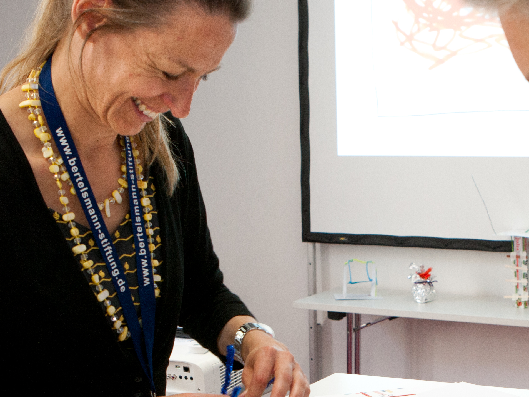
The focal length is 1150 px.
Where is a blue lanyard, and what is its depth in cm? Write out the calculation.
Position in the image: (103, 233)
Endpoints: (48, 60), (154, 393)
Size in the image = √((154 − 48)² + (393 − 60)²) = 349 px
True size ≈ 39.8 cm
Distance = focal length × true size ÷ size in the image = 1150 × 39.8 ÷ 349 = 131.1 cm
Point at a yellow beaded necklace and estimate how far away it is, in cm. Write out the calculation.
Position in the image: (68, 210)
Endpoints: (28, 77), (126, 338)
Size in the image = √((126 − 28)² + (338 − 77)²) = 279 px
True size ≈ 31.1 cm
Distance = focal length × true size ÷ size in the image = 1150 × 31.1 ÷ 279 = 128.2 cm
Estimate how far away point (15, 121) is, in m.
1.287
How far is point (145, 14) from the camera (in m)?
1.242
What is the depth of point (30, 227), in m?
1.247
